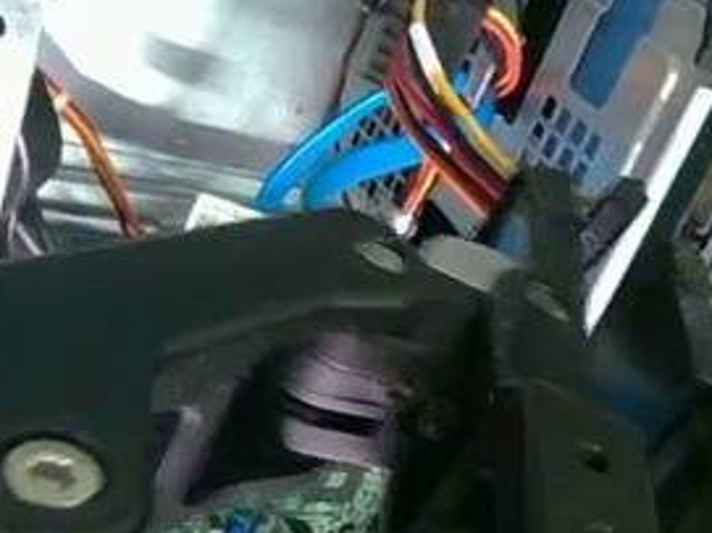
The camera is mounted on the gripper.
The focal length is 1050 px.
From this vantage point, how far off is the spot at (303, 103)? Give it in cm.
Maybe 32.9 centimetres.
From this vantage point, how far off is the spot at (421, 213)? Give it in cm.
Maybe 26.7 centimetres.
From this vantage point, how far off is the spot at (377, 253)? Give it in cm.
Maybe 11.6 centimetres.
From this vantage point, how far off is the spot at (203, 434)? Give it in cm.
Maybe 9.9 centimetres.
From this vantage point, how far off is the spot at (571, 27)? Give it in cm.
Maybe 23.0 centimetres.
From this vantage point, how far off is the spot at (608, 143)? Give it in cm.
Maybe 21.2 centimetres.
